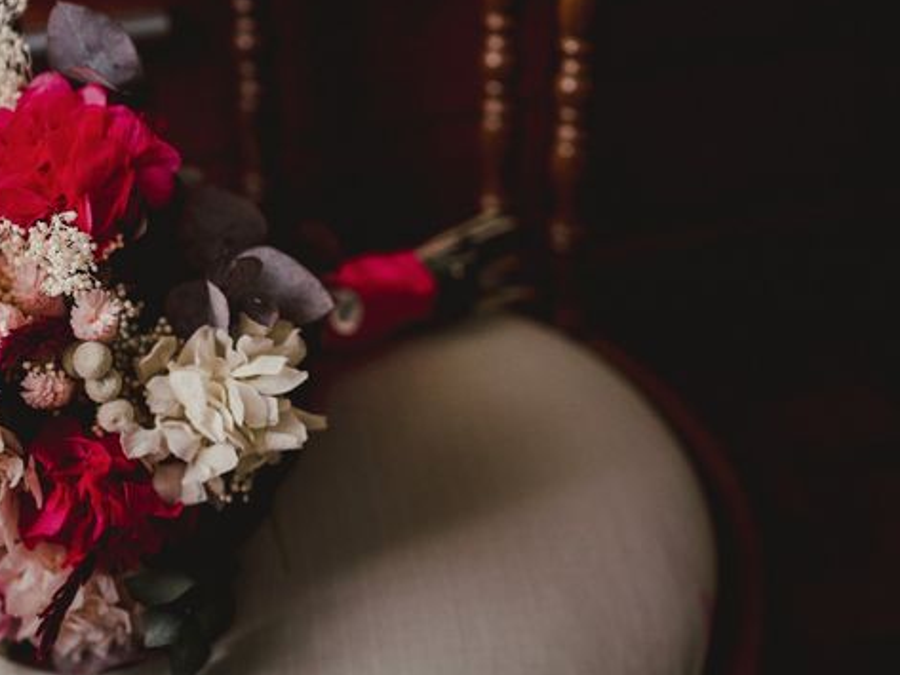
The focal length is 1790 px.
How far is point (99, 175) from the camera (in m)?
0.659
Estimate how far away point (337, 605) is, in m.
0.733
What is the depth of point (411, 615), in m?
0.729
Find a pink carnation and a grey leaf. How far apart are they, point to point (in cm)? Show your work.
Pink carnation: pixel (73, 160), depth ≈ 66.0 cm
Grey leaf: pixel (284, 288), depth ≈ 69.1 cm
Gap in the image plane ≈ 9.0 cm
Depth gap = 69.1 - 66.0 = 3.1 cm
Total distance = √(gap in the image plane² + depth gap²) = √(9.0² + 3.1²) = 9.5 cm
